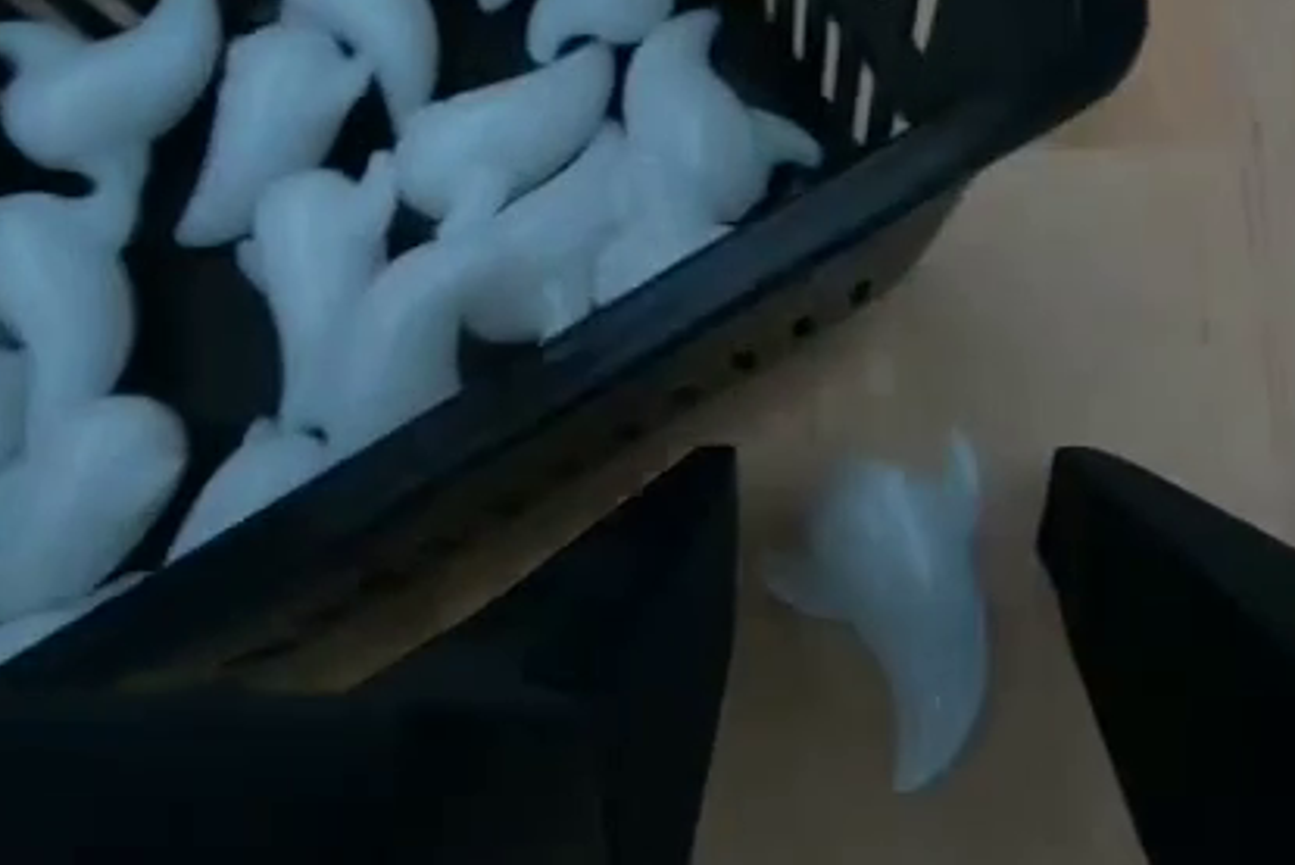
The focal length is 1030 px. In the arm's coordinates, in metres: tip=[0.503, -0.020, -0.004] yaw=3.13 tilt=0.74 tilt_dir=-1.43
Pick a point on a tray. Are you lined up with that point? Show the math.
Tray: pixel (996, 92)
Spot straight below the gripper: (896, 488)
Offset right in the image ≈ 0.009 m
Offset up in the image ≈ 0.017 m
Image right, in the arm's axes = (cos(yaw), sin(yaw)) = (cos(3.13), sin(3.13)) = (-1.000, 0.012)
Image up, in the arm's axes = (-sin(yaw), cos(yaw)) = (-0.012, -1.000)
Move = offset right × image right + offset up × image up = 0.009 × (-1.000, 0.012) + 0.017 × (-0.012, -1.000) = (-0.009, -0.017) m
Target = tip + move = (0.503, -0.020) + (-0.009, -0.017) = (0.494, -0.037) m
Length of the move = √((-0.009)² + (-0.017)²) = 0.019 m
Lined up (within 0.02 m)? 0.019 < 0.02, so yes
